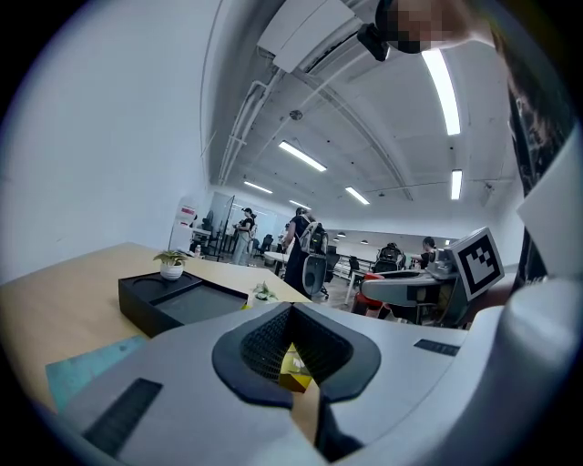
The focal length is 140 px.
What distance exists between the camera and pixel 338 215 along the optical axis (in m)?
5.596

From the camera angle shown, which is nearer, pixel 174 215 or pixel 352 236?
pixel 174 215

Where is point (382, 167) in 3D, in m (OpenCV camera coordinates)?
(2.571, -1.865, 3.308)

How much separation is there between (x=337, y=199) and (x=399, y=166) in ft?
10.267

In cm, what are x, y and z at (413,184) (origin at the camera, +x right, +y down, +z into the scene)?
(361.5, -145.8, 320.1)

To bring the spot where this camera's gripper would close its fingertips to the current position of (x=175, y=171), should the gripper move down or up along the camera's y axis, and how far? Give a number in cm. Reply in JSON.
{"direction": "up", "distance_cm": 76.3}

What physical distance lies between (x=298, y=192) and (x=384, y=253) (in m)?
4.694

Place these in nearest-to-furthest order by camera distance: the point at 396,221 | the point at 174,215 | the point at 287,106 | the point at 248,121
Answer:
the point at 174,215
the point at 248,121
the point at 287,106
the point at 396,221

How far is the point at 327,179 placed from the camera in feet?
16.168

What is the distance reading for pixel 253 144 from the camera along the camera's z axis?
150.49 inches

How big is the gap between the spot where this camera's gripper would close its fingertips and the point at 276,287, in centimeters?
66.5

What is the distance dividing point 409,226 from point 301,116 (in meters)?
4.848

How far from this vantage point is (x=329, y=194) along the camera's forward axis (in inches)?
224.16

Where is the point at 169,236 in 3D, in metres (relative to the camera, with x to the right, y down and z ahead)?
(-1.848, 0.050, 1.676)

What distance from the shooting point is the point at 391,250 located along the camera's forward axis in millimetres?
1805

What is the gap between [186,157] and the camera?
141.8 centimetres

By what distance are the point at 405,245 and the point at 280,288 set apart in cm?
558.4

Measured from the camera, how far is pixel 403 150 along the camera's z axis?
2304mm

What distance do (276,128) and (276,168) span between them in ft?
6.444

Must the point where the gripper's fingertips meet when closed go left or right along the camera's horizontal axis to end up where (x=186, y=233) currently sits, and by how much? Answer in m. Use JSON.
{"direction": "left", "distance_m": 1.709}

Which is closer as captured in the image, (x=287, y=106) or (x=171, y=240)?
(x=171, y=240)

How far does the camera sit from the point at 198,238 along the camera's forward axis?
9.743 ft

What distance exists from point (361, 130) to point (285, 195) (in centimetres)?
398.5

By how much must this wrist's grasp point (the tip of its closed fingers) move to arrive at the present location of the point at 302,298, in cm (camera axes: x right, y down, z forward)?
(4.5, 27.4, 52.9)

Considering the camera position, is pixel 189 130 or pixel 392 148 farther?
pixel 392 148

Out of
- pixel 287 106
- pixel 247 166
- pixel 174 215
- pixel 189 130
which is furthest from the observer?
pixel 247 166

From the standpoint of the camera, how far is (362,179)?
13.934 ft
